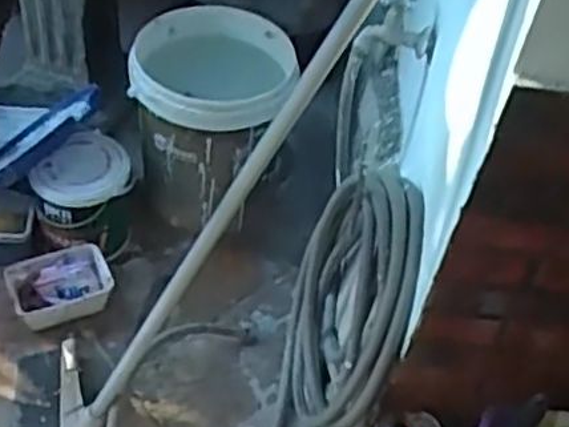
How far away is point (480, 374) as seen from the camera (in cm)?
113.6

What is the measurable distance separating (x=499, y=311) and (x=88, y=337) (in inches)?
31.24

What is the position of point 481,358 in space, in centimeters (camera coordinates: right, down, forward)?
(26.1, 19.2, 111.2)

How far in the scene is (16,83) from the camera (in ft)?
6.389

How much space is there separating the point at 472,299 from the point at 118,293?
2.440ft

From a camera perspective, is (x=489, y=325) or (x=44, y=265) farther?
(x=44, y=265)

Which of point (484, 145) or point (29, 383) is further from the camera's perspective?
point (29, 383)

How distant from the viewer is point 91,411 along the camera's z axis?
130.6 cm

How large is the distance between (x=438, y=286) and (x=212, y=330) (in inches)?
25.00

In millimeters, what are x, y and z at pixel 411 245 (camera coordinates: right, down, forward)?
(165, 41, 1094)

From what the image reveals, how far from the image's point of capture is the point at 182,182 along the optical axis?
63.23 inches

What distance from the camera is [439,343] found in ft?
3.562

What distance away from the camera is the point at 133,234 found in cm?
164.5

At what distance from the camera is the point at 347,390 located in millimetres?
1213

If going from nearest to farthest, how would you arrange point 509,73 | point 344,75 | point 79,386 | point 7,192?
point 509,73, point 344,75, point 79,386, point 7,192

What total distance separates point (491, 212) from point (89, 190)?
2.886 ft

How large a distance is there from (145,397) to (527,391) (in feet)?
2.116

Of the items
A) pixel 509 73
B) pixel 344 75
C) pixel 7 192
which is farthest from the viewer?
pixel 7 192

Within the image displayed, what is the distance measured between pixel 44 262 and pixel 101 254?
0.106 m

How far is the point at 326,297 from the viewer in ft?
4.625

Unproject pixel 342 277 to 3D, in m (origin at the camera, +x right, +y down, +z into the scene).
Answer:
(0.094, 0.104, 1.371)

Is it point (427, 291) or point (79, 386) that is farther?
point (79, 386)

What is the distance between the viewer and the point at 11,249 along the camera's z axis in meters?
1.630
